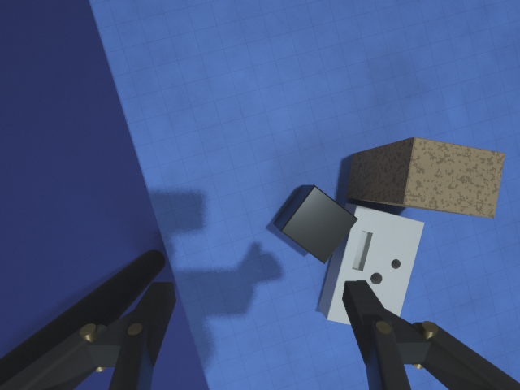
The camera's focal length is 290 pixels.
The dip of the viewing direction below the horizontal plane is 85°.
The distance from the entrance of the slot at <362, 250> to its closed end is 0.9 cm.
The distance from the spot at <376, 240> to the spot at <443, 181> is 9.2 cm.
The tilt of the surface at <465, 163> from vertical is 90°.
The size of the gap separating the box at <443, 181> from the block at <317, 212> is 1.7 cm.
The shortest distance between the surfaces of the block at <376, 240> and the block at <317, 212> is 0.5 cm.
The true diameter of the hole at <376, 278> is 1.1 cm.
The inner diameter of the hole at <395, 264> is 0.9 cm.
